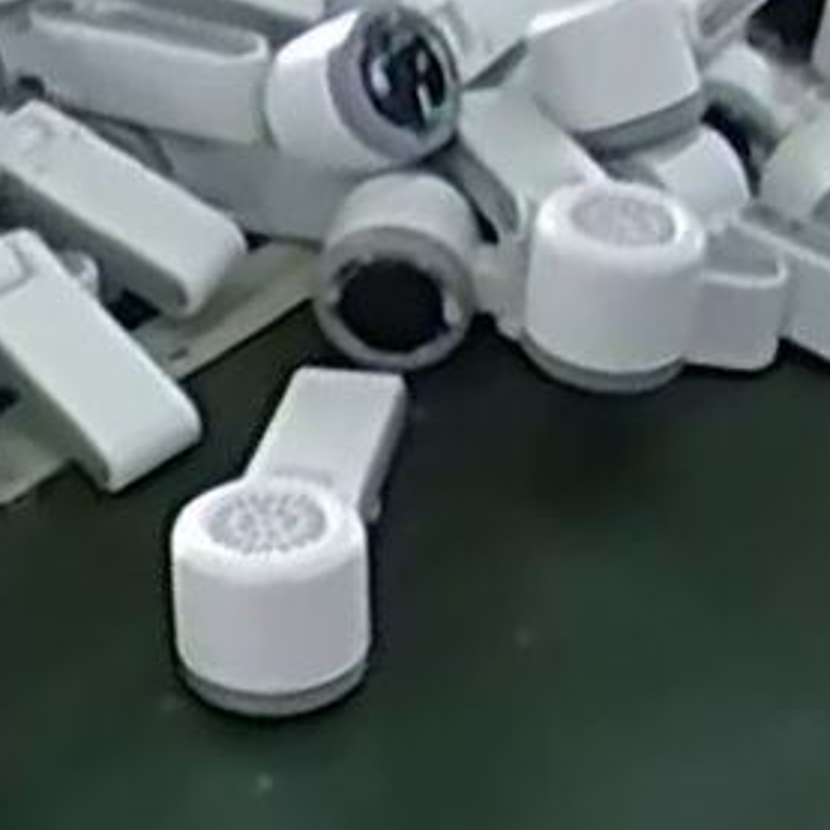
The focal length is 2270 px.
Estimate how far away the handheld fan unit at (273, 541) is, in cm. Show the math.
Endpoints: (302, 368), (253, 718)
Physical span ≈ 11.5 cm
Span in the image = √((302 - 253)² + (718 - 368)²) = 353 px
Depth = focal length × physical span / span in the image = 2270 × 11.5 / 353 = 74.0 cm
